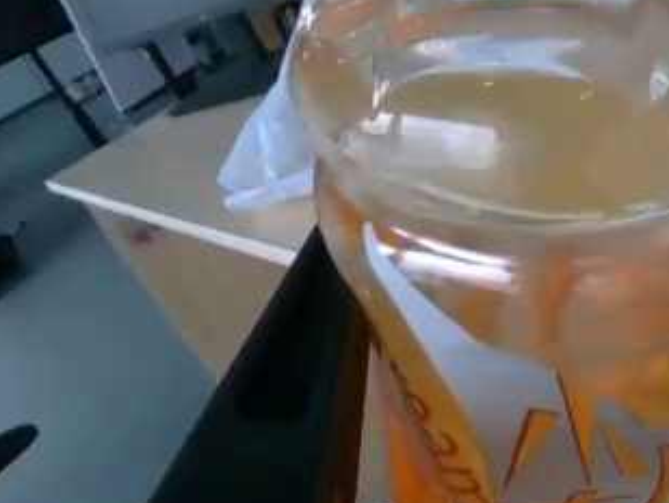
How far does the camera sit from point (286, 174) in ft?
2.11

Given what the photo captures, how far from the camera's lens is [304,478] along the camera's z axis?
2.99 inches

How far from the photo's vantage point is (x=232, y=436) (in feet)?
0.27

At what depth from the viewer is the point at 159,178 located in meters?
0.98
